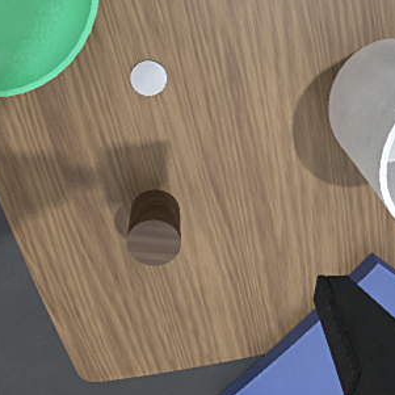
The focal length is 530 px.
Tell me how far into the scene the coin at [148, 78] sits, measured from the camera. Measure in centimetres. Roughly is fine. The coin at [148, 78] is at a depth of 28 centimetres.
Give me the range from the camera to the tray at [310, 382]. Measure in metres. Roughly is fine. From the viewpoint of this photo, the tray at [310, 382] is 0.39 metres away.
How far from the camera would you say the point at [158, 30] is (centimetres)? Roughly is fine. The z-distance from the camera to the point at [158, 30] is 27 centimetres.
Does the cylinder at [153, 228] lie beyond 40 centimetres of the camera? no
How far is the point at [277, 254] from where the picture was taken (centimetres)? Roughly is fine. In camera coordinates, the point at [277, 254] has a depth of 34 centimetres.
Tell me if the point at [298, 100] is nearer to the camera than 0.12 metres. no
